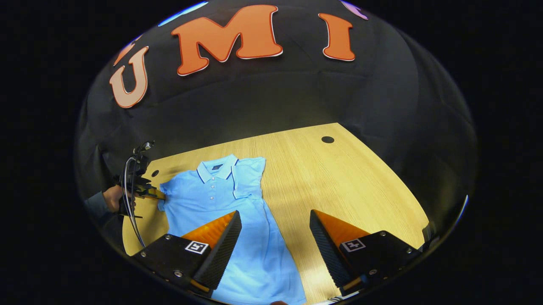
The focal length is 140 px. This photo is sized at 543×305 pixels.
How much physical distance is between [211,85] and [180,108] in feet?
0.53

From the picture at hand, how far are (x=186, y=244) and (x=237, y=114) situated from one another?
1.636ft

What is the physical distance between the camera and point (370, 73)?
0.37 metres

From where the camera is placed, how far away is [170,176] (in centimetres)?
44.5

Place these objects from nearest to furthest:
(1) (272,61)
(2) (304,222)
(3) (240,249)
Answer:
(3) (240,249)
(2) (304,222)
(1) (272,61)

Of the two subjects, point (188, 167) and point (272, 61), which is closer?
point (272, 61)

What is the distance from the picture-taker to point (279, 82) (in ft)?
1.33

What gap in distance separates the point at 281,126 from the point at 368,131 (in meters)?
0.43

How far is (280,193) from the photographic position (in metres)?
0.33

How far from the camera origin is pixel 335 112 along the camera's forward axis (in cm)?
54.5

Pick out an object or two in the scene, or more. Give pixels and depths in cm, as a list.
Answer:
- pale wood-grain tabletop [339, 178]: 33.7 cm

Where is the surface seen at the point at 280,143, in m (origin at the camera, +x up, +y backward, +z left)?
(0.052, -0.517, -0.032)

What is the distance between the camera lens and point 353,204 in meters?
0.26

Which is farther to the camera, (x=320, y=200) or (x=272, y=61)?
(x=272, y=61)

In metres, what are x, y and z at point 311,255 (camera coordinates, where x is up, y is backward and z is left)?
(-0.216, -0.185, -0.075)

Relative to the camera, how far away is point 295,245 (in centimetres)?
21.0

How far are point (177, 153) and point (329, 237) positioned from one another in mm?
733

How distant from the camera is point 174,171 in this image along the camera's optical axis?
466mm
